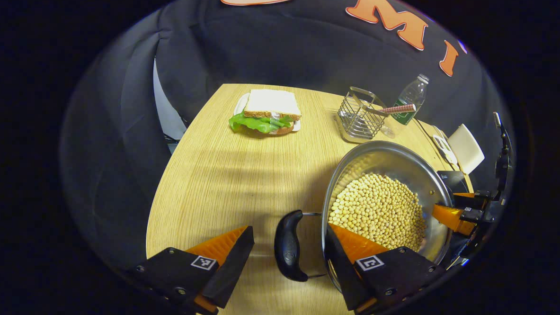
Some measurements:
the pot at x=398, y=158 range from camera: 0.186 m.
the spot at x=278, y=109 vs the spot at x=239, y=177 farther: The spot at x=278, y=109.
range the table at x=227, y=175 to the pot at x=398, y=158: 0.262 m.
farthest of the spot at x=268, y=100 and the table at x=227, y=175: The spot at x=268, y=100.
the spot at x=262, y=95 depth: 0.276 m.
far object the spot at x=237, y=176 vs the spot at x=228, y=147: The spot at x=228, y=147.
